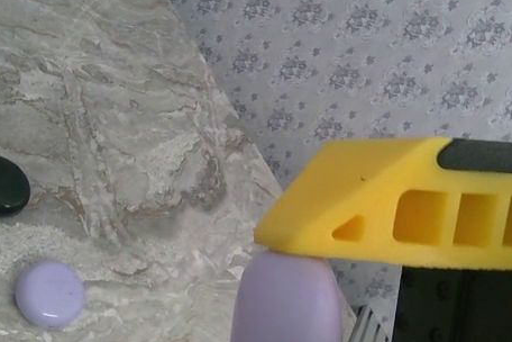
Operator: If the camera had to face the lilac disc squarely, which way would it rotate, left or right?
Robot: Left.
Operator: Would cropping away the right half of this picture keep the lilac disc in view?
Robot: Yes.
